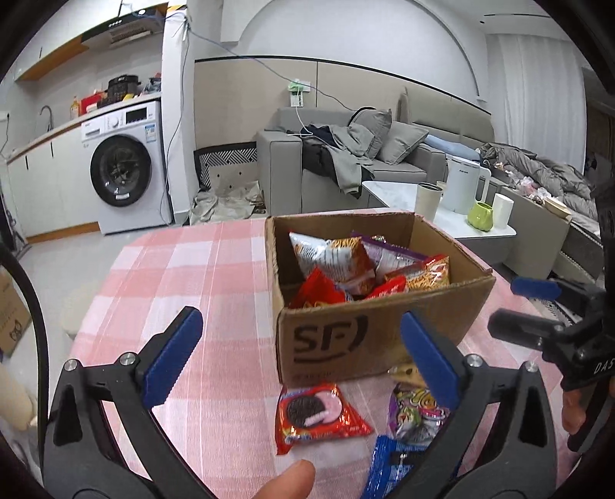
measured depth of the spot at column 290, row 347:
161 millimetres.
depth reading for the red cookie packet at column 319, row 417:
152 millimetres.
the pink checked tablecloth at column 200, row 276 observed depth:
346 millimetres.
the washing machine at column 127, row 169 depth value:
1279 millimetres.
